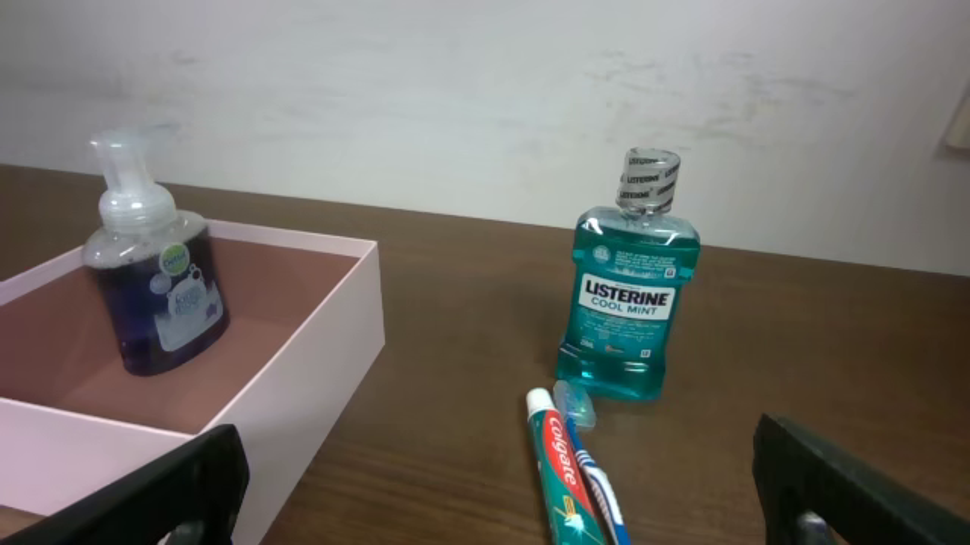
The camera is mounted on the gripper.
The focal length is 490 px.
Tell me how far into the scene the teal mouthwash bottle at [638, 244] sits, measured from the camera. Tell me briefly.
Its depth is about 297 millimeters.
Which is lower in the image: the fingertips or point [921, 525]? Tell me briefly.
Point [921, 525] is lower in the image.
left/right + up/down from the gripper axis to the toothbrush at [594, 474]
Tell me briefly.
You'd move 64 millimeters right and 151 millimeters down.
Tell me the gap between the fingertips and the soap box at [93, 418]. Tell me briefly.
197 millimeters in a straight line.
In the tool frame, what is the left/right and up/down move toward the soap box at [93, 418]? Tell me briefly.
Go 162 millimeters left and 70 millimeters down.
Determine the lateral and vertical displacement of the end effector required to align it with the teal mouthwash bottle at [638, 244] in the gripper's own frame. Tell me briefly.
Shift 94 millimeters right and 38 millimeters down.
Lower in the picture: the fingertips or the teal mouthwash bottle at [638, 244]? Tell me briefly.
The fingertips are lower in the picture.
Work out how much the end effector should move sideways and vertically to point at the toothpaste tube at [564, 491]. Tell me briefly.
Just 45 millimeters right and 149 millimeters down.
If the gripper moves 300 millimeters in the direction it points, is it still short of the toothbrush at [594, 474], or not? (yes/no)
No
